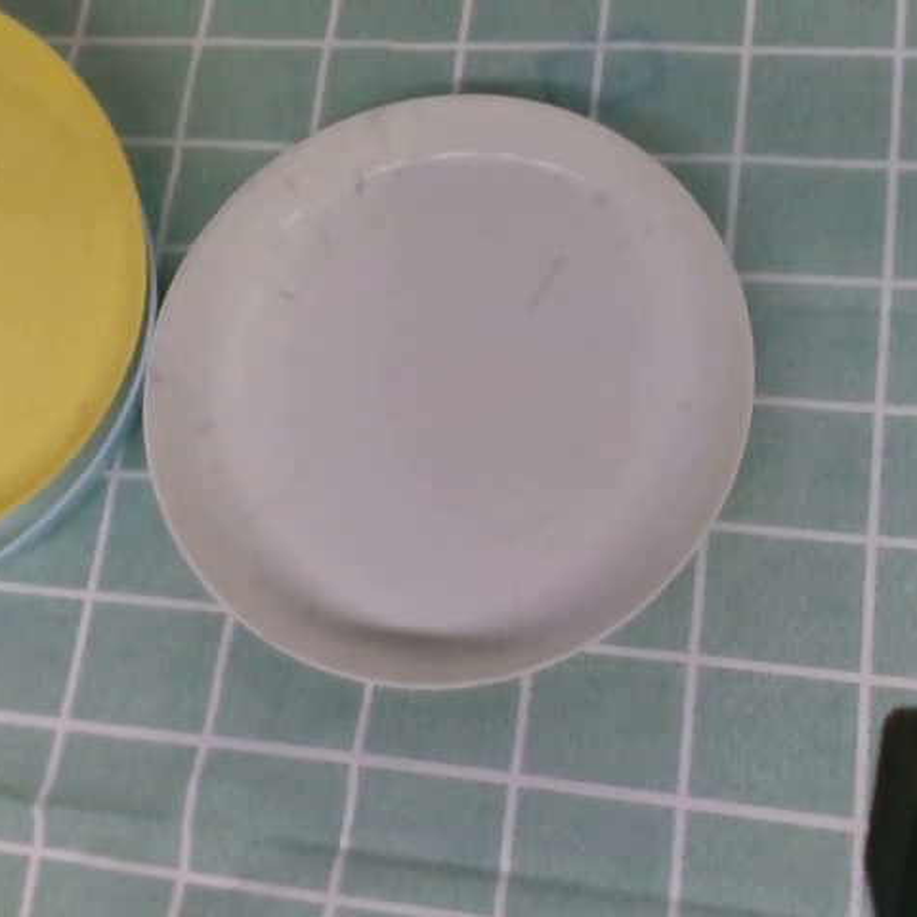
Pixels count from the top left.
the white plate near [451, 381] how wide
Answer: 19.3 centimetres
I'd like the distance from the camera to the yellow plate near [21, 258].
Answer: 40.6 centimetres
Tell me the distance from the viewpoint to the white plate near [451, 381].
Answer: 38.0 centimetres
